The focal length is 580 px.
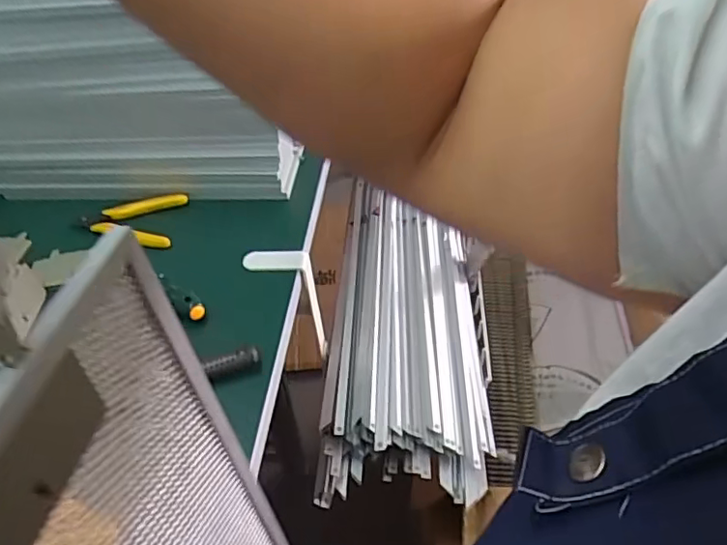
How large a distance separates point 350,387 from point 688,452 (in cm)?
42.0

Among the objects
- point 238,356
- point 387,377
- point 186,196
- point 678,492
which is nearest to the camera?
point 678,492

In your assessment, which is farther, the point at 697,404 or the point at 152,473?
the point at 152,473

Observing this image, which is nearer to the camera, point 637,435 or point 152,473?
point 637,435

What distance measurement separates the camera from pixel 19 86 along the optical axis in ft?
1.916

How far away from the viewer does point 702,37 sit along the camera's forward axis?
17.8 cm

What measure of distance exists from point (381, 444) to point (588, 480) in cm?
37.4

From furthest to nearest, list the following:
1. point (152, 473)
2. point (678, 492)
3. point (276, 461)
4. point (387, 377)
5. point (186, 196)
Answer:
point (276, 461) > point (186, 196) > point (387, 377) > point (152, 473) > point (678, 492)

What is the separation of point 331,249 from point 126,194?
86.5 centimetres

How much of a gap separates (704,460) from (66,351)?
21.5 cm

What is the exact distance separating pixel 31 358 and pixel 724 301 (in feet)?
0.769

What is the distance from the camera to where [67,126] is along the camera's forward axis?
609mm

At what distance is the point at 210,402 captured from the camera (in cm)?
32.8

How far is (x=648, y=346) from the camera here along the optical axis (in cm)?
21.7

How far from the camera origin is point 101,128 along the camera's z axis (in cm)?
60.5

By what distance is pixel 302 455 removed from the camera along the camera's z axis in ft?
3.687

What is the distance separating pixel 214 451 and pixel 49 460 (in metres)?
0.135

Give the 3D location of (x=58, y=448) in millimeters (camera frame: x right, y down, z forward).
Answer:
(-114, 66, 215)

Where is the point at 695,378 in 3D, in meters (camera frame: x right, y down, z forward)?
(0.100, 0.032, 0.174)

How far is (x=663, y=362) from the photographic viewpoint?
20.9 centimetres

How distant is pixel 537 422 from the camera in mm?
776

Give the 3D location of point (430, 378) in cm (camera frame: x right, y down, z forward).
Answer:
(6.5, 10.3, 55.9)

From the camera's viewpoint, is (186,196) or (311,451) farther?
(311,451)
